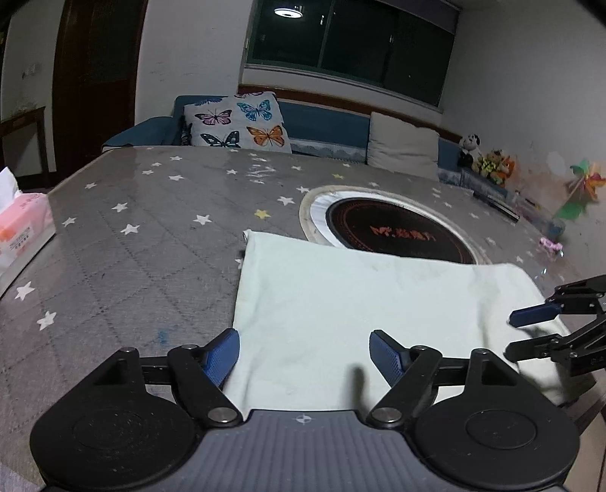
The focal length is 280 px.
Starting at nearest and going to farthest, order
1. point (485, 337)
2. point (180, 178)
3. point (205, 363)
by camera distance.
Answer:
point (205, 363) < point (485, 337) < point (180, 178)

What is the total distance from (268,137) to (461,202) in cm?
126.8

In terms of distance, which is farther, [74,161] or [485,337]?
[74,161]

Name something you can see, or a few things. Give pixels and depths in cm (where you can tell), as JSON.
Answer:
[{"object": "pale green folded cloth", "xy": [364, 303], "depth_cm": 24.0}, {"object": "butterfly cushion", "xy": [237, 123], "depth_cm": 147.0}, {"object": "grey star-patterned desk", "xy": [152, 235], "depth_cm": 27.6}, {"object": "dark window", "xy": [352, 38]}, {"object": "blue sofa", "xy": [326, 125], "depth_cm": 179.2}, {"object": "round black cooktop", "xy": [398, 231], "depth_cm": 40.3}]

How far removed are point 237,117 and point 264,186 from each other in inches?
52.49

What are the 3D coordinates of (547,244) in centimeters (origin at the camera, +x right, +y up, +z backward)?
(64.1, 5.8, -54.1)

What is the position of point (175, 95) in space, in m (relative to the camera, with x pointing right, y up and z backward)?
(-0.942, 1.236, -1.608)

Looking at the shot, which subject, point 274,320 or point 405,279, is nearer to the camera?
point 274,320

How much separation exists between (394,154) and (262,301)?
1.923 m

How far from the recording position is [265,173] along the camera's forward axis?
485mm

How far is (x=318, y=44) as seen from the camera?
2.065 meters

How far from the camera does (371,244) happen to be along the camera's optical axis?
353mm

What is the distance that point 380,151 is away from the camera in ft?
5.971

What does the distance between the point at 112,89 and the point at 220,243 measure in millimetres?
2291

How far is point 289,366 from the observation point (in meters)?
0.172

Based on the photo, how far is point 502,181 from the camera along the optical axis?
174.8 cm

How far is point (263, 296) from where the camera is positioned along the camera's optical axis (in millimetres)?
209

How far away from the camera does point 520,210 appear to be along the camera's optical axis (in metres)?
1.404
